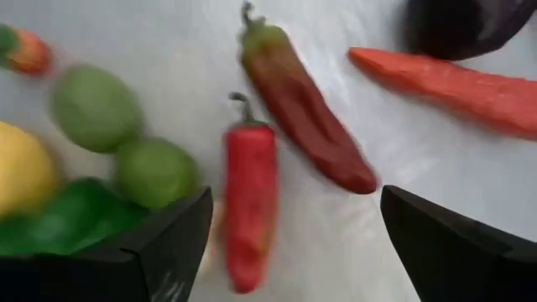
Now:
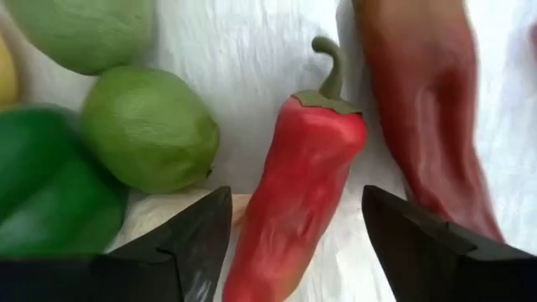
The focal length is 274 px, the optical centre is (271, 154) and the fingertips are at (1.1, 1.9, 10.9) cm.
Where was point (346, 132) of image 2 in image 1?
[261, 136]
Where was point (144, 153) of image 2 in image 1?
[152, 185]
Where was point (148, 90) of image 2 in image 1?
[145, 149]
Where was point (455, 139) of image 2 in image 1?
[318, 121]
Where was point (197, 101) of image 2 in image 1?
[174, 147]
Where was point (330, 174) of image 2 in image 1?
[261, 161]
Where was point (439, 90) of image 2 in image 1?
[300, 100]
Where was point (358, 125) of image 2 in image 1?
[267, 131]
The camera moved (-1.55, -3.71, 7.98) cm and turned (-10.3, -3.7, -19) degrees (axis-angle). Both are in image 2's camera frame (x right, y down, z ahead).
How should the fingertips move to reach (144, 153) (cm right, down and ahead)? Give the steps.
Same point in image 1: (152, 185)
Lens distortion: small
Corrected for the turn = (152, 185) rotated by (10.3, 3.7, 19) degrees = (176, 99)
Parallax in y = 99 - 153 = -54 px
Pixels from centre = 99 - 154 = -55 px
Depth = (focal length * move down - pixels from centre * move ahead) / parallax = (274 * (-3.71) - (-55) * 7.98) / (-54) = (-1016.54 - (-438.9)) / (-54) = -577.64 / (-54) = 10.7 cm
Right of the camera = (x - centre x) * depth / focal length = (144 - 271) * 10.7 / 274 = -5.0 cm
Down from the camera = (y - centre y) * depth / focal length = (153 - 154) * 10.7 / 274 = 0.0 cm
Offset = (right, down, depth) - fingertips = (-5.0, 0.0, 10.7) - (1.1, 1.9, 10.9) = (-6.1, -1.9, -0.2) cm
Is that point where the fingertips would close? no
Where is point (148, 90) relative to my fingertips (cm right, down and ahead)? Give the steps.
Same point in image 1: (145, 149)
Lens distortion: small
Corrected for the turn = (145, 149) rotated by (10.3, 3.7, 19) degrees = (178, 62)
Parallax in x = 178 - 148 = 30 px
Pixels from centre = 178 - 271 = -93 px
Depth = (focal length * move right - pixels from centre * move ahead) / parallax = (274 * (-1.55) - (-93) * 7.98) / 30 = (-424.7 - (-742.14)) / 30 = 317.44 / 30 = 10.6 cm
Right of the camera = (x - centre x) * depth / focal length = (148 - 271) * 10.6 / 274 = -4.8 cm
Down from the camera = (y - centre y) * depth / focal length = (90 - 154) * 10.6 / 274 = -2.5 cm
Offset = (right, down, depth) - fingertips = (-4.8, -2.5, 10.6) - (1.1, 1.9, 10.9) = (-5.9, -4.4, -0.3) cm
Is that point where the fingertips would close? no
